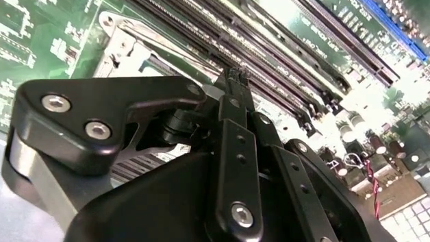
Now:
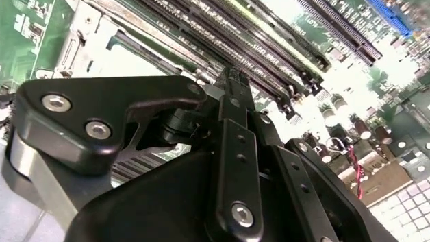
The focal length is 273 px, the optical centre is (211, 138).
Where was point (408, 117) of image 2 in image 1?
[421, 133]
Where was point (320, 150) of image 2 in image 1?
[336, 164]
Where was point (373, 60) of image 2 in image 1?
[391, 82]
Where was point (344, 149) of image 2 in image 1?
[360, 163]
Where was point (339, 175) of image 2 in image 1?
[355, 187]
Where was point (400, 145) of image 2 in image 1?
[413, 159]
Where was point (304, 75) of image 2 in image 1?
[324, 94]
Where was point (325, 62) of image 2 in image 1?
[346, 83]
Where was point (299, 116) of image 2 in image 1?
[320, 134]
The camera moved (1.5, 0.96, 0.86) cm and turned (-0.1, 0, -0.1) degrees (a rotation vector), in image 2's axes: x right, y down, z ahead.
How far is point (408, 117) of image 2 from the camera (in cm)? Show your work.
In image 1: (421, 133)
Lens distortion: too large to triangulate
Estimated depth ≈ 16.7 cm
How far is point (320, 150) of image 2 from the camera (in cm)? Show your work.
In image 1: (336, 164)
Lens distortion: small
Without the rotation = (336, 164) rotated by (0.1, 0, 0.1) degrees = (336, 164)
Parallax in x = 336 - 320 = 16 px
Pixels from centre = 336 - 211 = 125 px
Depth = (focal length * move right - pixels from centre * move ahead) / parallax = (273 * 1.5 - 125 * 0.86) / 16 = (409.5 - 107.5) / 16 = 302 / 16 = 18.9 cm
